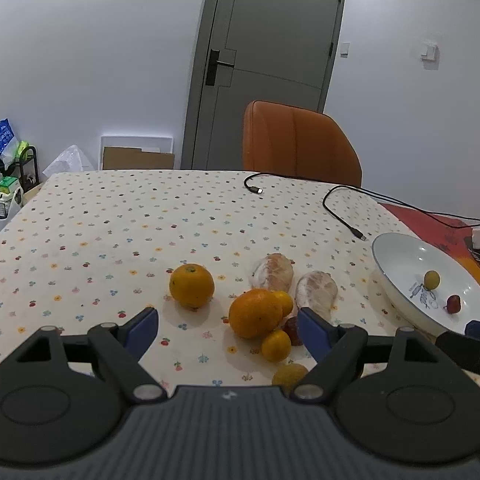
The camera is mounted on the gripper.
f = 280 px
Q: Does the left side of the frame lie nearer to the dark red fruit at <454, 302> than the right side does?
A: No.
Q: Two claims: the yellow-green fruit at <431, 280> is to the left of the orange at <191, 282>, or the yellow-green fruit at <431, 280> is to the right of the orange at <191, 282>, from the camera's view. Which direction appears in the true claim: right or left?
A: Right.
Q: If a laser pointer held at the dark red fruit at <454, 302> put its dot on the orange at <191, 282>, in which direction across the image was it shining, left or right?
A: Left.
